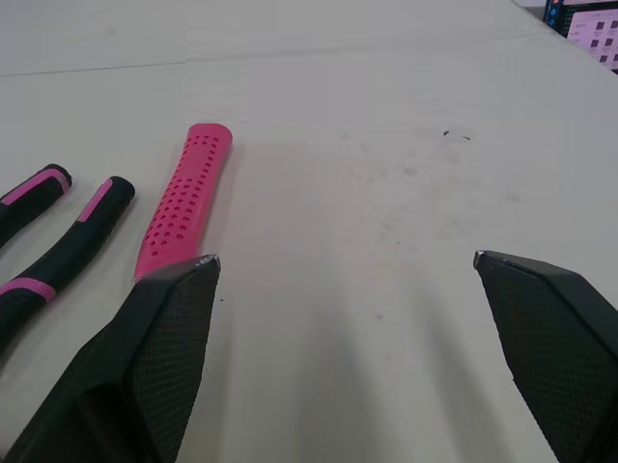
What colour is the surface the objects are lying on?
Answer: Off-white or light grey
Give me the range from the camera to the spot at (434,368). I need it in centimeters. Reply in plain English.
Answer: The picture puts the spot at (434,368) at a depth of 12.6 centimeters.
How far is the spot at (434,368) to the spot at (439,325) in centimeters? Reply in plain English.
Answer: The Euclidean distance from the spot at (434,368) to the spot at (439,325) measures 1.7 centimeters.
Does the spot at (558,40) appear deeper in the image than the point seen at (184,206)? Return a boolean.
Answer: True
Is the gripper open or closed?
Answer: Open
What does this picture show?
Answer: A gripper's two dark fingers are over a pale, lightly marked surface, with a pink dotted bar-shaped object and two black and pink handle-like objects on the left, and part of a pink and black item in the top right corner.
